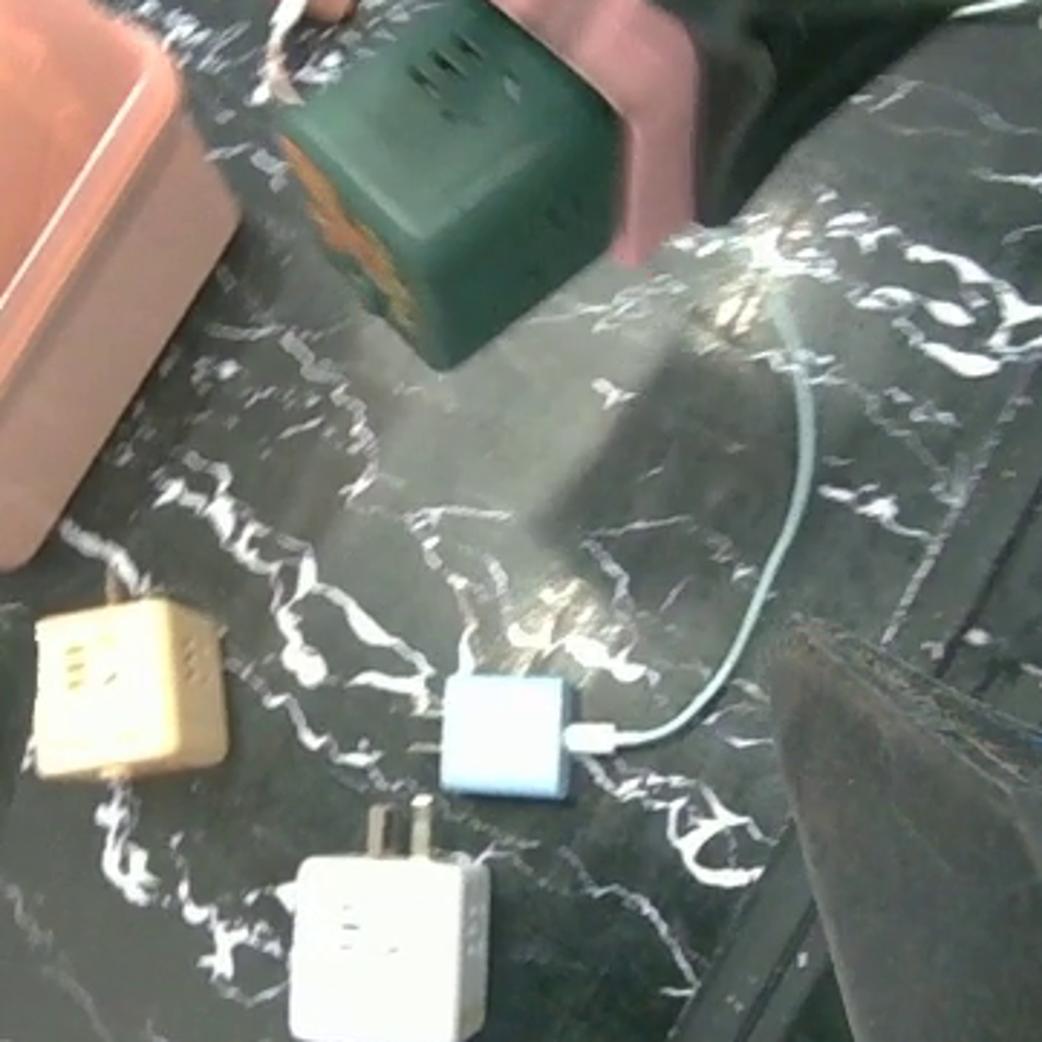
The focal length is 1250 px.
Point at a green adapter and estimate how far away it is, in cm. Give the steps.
Location: (460, 139)
Opposite edges: (372, 55), (553, 290)
Apparent span = sqrt((553 - 372)**2 + (290 - 55)**2) = 297 px
Real span ~ 6.5 cm
Distance from the camera = focal length * real span / apparent span = 1250 * 6.5 / 297 = 27.4 cm
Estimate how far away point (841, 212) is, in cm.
48.3
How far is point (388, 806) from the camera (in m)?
0.442
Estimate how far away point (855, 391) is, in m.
0.465
